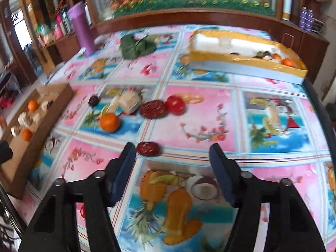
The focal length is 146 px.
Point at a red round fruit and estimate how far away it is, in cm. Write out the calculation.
Location: (175, 104)
Edge pixels: (166, 100), (185, 109)
Span in pixels = sqrt((185 - 166)**2 + (109 - 100)**2) = 21 px
True span ~ 3.3 cm
Depth = focal length * true span / span in pixels = 146 * 3.3 / 21 = 22.9 cm
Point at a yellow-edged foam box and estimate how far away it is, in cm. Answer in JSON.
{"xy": [243, 62], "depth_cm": 26.2}
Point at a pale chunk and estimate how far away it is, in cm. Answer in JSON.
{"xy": [130, 102], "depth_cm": 22.8}
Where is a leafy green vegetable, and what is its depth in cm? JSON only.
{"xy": [137, 47], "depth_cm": 39.3}
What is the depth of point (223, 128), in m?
0.206
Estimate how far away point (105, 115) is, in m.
0.214
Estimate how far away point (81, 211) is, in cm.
12.9
